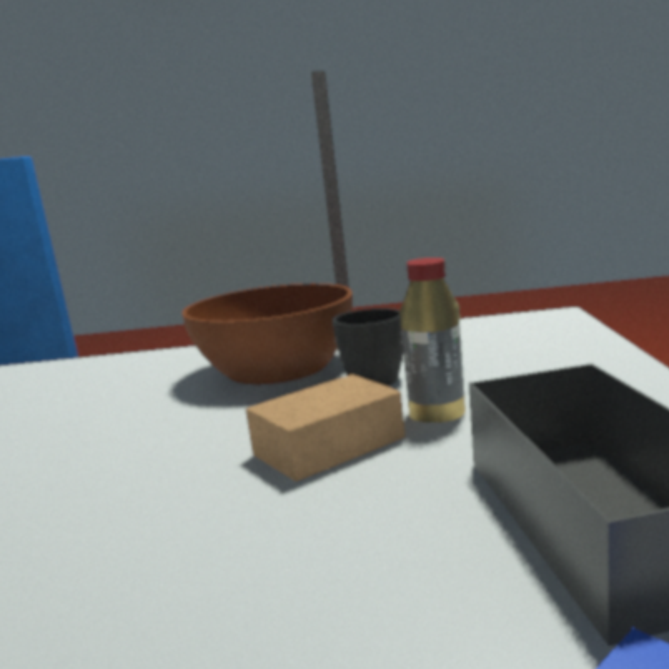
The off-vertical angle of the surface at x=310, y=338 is 18 deg.
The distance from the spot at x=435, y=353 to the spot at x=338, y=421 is 98mm.
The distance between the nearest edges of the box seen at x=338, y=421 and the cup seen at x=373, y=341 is 60mm.
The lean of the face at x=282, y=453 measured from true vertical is 0 deg.
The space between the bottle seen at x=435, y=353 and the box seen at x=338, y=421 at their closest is 28mm.
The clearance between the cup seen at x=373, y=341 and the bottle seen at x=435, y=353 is 52mm.
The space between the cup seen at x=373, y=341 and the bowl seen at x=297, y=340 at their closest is 6mm.
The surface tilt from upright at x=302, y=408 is 90 deg.
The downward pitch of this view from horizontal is 14 deg.
